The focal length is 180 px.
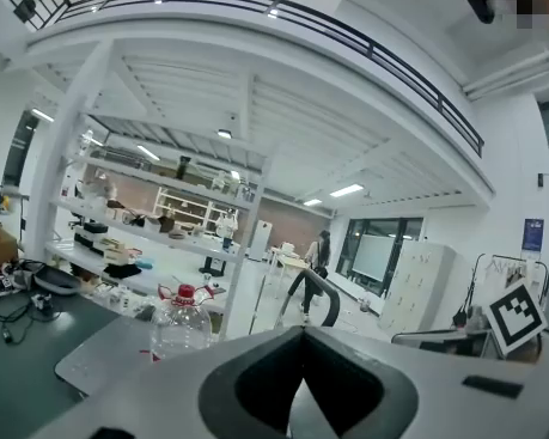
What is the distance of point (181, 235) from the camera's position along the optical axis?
132.0 centimetres

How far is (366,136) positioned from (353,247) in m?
3.458

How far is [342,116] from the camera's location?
6.693 feet

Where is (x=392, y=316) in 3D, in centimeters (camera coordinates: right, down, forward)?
(212.6, 175.3, 257.4)

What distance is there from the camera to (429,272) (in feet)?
7.194

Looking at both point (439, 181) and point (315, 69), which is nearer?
point (315, 69)

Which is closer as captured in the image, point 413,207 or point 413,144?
point 413,144

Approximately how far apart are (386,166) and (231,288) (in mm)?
2988

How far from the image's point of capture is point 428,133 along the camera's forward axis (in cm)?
147.0

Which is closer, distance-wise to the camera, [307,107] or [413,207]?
[307,107]

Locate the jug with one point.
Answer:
(182, 324)

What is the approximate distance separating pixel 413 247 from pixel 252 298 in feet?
10.185

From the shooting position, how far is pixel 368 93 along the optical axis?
137.4 cm

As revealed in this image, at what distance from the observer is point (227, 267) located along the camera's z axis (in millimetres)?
4367

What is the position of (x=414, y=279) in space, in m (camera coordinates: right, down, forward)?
(2.374, 0.995, 2.429)

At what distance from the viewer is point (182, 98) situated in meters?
2.586

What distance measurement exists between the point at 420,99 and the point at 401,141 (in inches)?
19.86

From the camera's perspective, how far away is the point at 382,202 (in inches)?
169.54
